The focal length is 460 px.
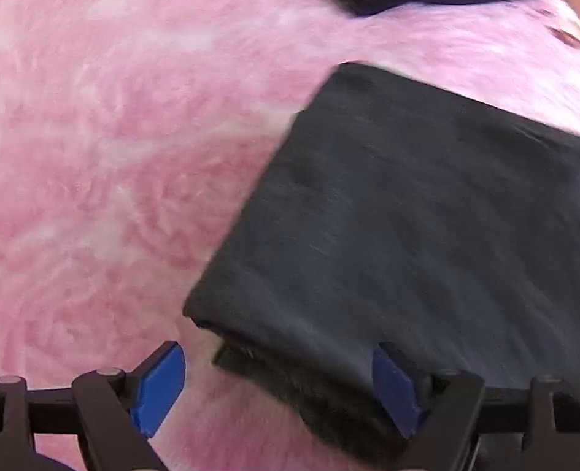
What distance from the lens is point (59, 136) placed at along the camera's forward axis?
32.1 cm

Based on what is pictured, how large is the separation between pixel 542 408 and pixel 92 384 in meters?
0.095

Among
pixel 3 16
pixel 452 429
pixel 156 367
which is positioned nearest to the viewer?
pixel 452 429

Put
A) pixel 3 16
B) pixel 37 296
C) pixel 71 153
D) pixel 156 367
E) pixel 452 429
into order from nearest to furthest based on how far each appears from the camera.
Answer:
1. pixel 452 429
2. pixel 156 367
3. pixel 37 296
4. pixel 71 153
5. pixel 3 16

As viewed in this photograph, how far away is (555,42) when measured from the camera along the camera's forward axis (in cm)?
49.5

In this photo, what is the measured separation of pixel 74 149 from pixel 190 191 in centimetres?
10.0

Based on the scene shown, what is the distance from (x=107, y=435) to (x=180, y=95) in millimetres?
330

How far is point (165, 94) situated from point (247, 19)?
13.9 centimetres

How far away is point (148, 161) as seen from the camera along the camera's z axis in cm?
31.9

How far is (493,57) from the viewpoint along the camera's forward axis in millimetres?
446

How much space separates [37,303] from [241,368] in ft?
0.435

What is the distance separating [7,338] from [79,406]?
0.200 meters

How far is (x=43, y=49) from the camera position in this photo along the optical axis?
37.6 centimetres

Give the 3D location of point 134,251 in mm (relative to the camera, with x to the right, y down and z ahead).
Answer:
(-97, 10, 279)

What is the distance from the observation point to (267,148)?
33.7 cm

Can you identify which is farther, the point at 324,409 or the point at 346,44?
the point at 346,44

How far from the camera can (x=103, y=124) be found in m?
0.333

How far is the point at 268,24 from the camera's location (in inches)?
16.92

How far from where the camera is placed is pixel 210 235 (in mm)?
290

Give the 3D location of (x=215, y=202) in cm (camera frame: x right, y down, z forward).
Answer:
(-5.0, -2.2, 30.5)

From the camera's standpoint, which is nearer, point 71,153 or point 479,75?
point 71,153

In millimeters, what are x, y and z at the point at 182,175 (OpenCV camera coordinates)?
(-75, -43, 316)

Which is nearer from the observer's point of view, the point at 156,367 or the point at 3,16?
the point at 156,367
